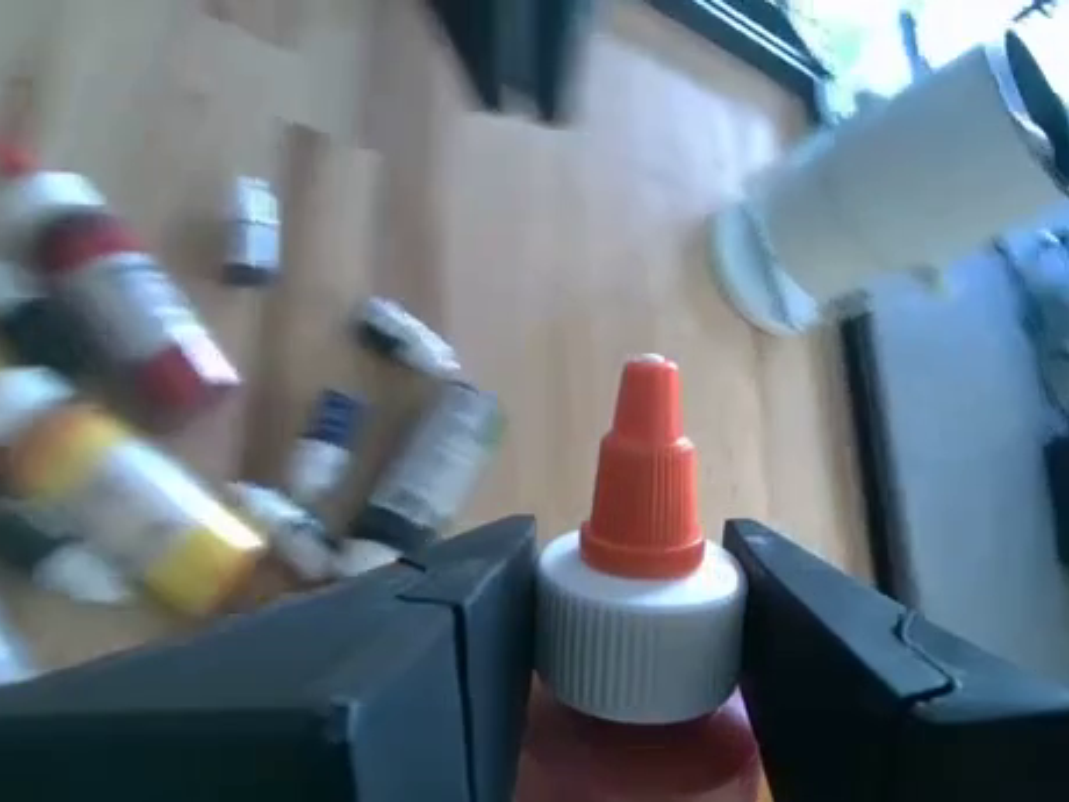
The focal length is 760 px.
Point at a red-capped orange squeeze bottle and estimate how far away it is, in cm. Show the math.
Location: (637, 747)
Opposite edges: (537, 596), (742, 596)
Size in pixels = 742 - 537 = 205 px
Real size ~ 2.4 cm
Distance = focal length * real size / size in pixels = 760 * 2.4 / 205 = 8.9 cm
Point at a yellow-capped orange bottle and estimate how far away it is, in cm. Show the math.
Location: (80, 466)
Opposite edges: (50, 506), (115, 418)
Size in pixels = sqrt((115 - 50)**2 + (506 - 418)**2) = 109 px
Real size ~ 3.4 cm
Distance = focal length * real size / size in pixels = 760 * 3.4 / 109 = 23.7 cm
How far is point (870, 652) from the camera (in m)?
0.066
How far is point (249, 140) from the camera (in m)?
0.335
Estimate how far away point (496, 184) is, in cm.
41.3
